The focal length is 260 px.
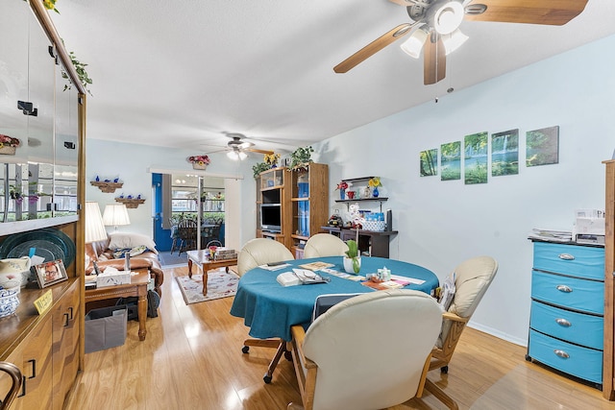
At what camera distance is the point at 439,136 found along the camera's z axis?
119 inches

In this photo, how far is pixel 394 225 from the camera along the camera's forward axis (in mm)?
3498

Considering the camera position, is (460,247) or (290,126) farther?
(290,126)

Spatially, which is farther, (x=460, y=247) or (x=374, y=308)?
(x=460, y=247)

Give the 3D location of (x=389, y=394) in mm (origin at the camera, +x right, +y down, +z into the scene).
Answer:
(393, 906, 1242)

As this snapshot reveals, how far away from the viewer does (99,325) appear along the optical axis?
2.26m

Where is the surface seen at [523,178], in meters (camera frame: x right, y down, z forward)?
(1.98, -0.25, 2.38)

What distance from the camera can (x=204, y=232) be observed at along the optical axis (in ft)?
21.1

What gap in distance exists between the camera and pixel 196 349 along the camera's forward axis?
90.7 inches

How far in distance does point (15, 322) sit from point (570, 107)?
147 inches

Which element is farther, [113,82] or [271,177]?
[271,177]

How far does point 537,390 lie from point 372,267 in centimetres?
136

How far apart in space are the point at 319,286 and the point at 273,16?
180 cm

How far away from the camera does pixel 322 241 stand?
3.03 m

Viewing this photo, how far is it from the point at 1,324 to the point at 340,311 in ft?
4.33

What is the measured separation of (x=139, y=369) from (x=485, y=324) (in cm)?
318

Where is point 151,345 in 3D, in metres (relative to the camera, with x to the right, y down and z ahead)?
(-1.41, 1.27, 2.35)

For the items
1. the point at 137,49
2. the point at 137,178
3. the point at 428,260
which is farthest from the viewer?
the point at 137,178

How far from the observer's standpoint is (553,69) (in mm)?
2215

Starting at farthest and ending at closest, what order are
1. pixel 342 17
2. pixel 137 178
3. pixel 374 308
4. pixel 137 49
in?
pixel 137 178, pixel 137 49, pixel 342 17, pixel 374 308

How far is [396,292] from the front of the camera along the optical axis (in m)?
1.04

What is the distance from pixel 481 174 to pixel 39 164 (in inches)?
131

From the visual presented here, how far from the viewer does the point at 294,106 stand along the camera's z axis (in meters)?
3.20
